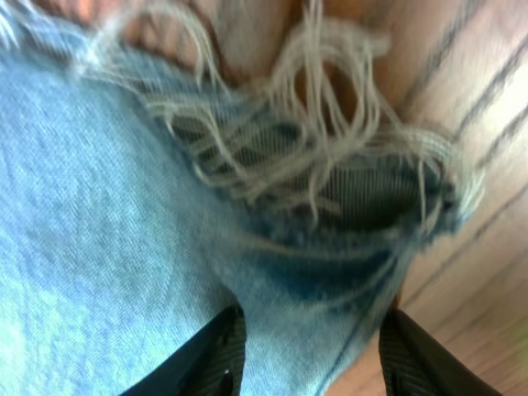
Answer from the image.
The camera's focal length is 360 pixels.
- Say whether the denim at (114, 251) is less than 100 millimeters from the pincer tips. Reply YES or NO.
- YES
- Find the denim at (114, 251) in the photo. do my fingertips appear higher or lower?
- lower
